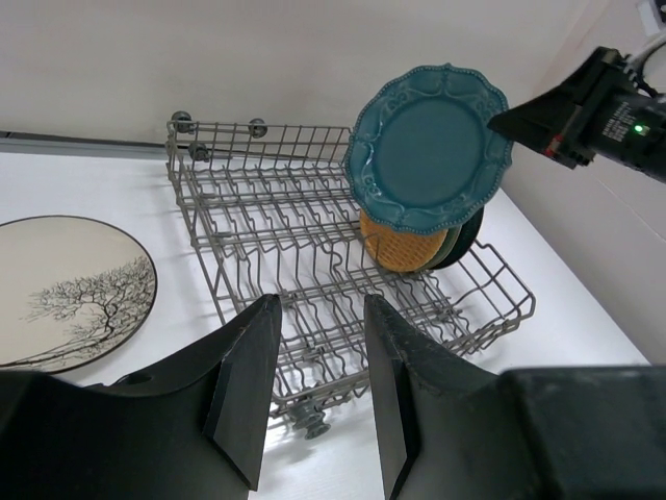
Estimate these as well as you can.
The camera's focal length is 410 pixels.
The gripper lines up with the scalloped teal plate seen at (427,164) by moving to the right.
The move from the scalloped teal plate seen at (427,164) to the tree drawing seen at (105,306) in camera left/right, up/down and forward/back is 14.4 inches left, 6.5 inches down and 1.2 inches back.
